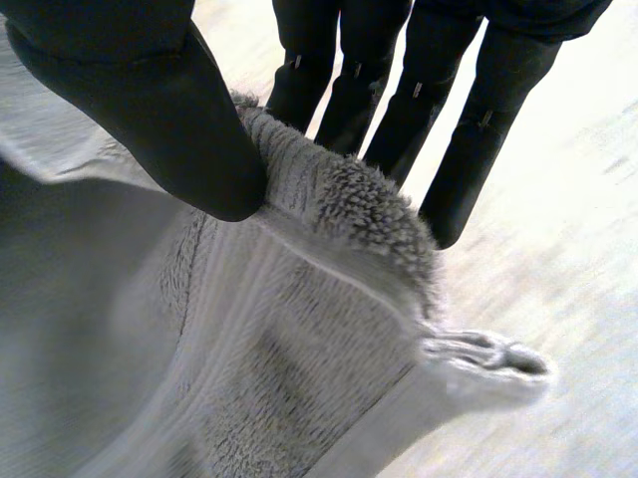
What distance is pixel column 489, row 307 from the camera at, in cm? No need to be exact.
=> 49 cm.
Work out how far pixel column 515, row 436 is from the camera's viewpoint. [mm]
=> 459 mm.
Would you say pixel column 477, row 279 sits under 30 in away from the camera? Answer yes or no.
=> Yes.
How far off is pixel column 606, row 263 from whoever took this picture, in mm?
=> 483 mm.
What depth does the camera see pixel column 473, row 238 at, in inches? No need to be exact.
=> 20 in.
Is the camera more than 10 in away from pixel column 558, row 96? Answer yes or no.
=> Yes.
